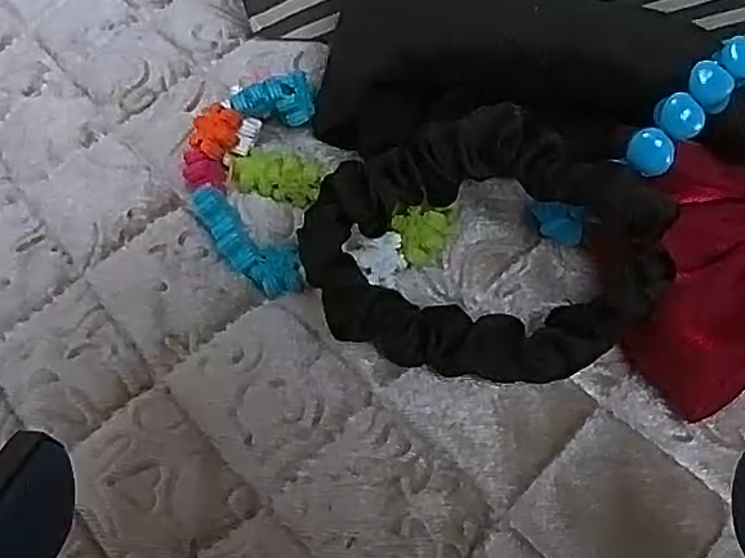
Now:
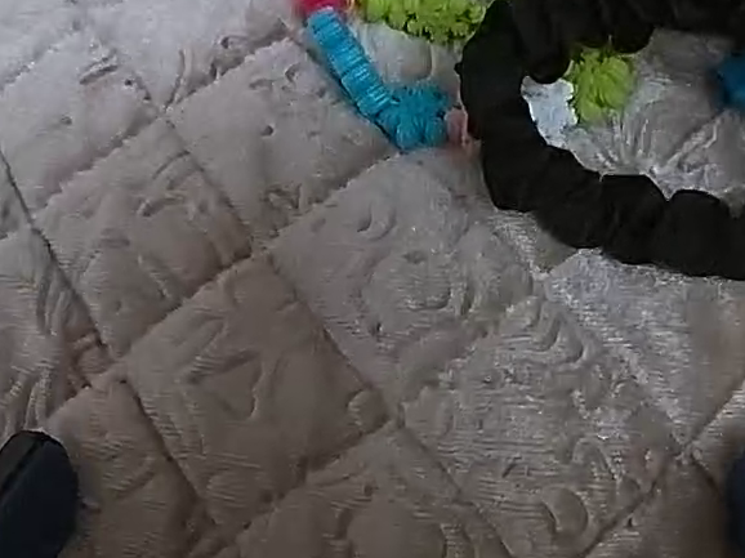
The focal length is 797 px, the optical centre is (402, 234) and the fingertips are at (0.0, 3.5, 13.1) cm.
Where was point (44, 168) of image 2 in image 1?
out of view
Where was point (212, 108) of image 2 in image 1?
[120, 270]
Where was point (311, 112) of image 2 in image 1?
[196, 271]
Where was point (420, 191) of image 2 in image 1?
[281, 330]
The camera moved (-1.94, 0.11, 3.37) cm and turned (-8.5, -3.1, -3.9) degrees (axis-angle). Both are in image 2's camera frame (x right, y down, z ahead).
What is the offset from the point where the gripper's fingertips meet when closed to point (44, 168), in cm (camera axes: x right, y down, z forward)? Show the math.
Match in image 1: out of view, so can't triangulate
Depth by eye ≈ 13.8 cm
Right of the camera ≈ -6.7 cm
Down from the camera ≈ -1.2 cm
Offset = (right, down, depth) - fingertips = (-6.7, -1.2, 13.8) - (0.0, 3.5, 13.1) = (-6.7, -4.7, 0.7) cm
Between the fingers? no
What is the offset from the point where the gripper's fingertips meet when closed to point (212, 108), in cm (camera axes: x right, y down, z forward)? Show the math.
Match in image 1: (120, 270)
Lens distortion: too large to triangulate
Depth by eye ≈ 14.2 cm
Right of the camera = (x - centre x) · depth / focal length = (212 - 402) · 14.2 / 797 = -3.4 cm
Down from the camera = (y - centre y) · depth / focal length = (108 - 234) · 14.2 / 797 = -2.2 cm
Offset = (right, down, depth) - fingertips = (-3.4, -2.2, 14.2) - (0.0, 3.5, 13.1) = (-3.4, -5.7, 1.1) cm
Between the fingers? no
